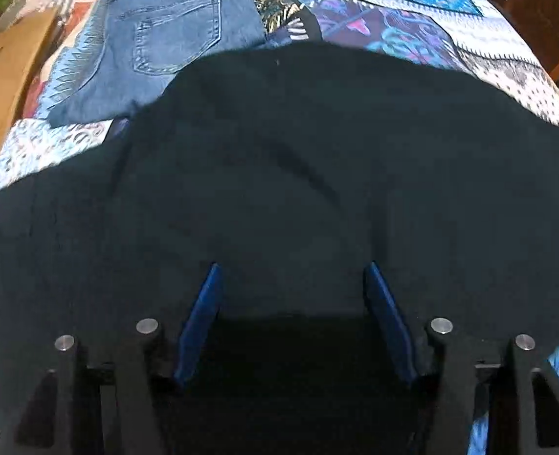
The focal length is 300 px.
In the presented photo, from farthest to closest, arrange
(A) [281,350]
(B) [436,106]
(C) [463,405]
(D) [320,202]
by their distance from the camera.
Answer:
(B) [436,106]
(D) [320,202]
(A) [281,350]
(C) [463,405]

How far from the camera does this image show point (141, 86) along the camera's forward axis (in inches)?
9.90

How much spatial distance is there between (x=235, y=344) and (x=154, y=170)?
0.101 metres

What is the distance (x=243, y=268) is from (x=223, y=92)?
10.3 centimetres

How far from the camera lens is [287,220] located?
131 millimetres

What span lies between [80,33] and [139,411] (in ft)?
1.722

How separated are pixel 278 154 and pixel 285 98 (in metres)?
0.037

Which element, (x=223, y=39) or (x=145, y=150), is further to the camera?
(x=223, y=39)

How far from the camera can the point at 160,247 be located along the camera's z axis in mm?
136

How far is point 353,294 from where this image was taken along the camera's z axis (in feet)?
0.382

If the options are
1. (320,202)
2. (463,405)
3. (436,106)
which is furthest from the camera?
(436,106)

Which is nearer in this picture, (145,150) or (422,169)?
(422,169)

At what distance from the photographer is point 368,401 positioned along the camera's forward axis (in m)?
0.097

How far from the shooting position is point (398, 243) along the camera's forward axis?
123mm

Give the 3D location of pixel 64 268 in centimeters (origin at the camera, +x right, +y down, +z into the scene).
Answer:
(-12.6, 2.8, 14.2)

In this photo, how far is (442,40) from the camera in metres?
0.261

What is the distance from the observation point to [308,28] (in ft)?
0.650

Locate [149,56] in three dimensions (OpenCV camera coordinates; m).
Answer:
(-0.148, -0.184, 0.272)

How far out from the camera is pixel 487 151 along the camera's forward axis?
0.481 ft

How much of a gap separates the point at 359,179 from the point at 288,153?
36mm

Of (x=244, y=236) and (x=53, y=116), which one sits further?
(x=53, y=116)

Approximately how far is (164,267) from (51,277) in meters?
0.085

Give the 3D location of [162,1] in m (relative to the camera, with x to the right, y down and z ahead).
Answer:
(-0.168, -0.302, 0.302)
